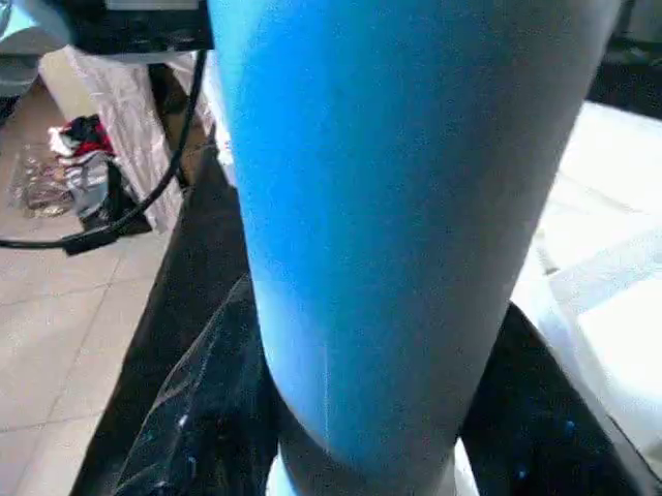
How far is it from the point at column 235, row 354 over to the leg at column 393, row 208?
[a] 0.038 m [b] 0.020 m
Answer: [a]
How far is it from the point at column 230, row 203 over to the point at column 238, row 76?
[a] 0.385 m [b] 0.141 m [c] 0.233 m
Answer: [a]
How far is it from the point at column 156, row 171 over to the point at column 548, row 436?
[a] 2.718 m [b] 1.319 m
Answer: [b]
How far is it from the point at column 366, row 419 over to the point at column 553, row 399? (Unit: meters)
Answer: 0.029 m
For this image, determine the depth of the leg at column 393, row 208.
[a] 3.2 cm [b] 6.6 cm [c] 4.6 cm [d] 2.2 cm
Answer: [c]
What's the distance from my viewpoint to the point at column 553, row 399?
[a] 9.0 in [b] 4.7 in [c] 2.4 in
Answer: [c]
